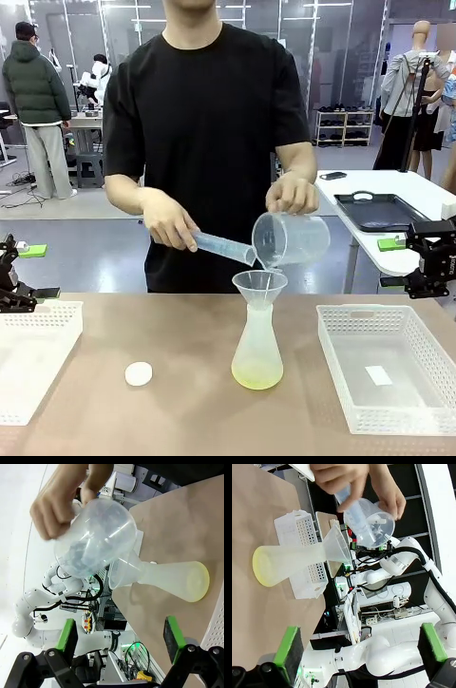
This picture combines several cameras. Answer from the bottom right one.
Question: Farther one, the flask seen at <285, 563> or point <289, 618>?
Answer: point <289, 618>

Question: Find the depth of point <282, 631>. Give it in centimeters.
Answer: 55.2 centimeters

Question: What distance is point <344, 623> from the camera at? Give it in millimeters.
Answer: 2379 millimeters

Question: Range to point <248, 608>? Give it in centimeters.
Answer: 42.8 centimeters

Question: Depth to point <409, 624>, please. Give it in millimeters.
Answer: 4631 millimeters

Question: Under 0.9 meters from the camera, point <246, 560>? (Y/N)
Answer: Y

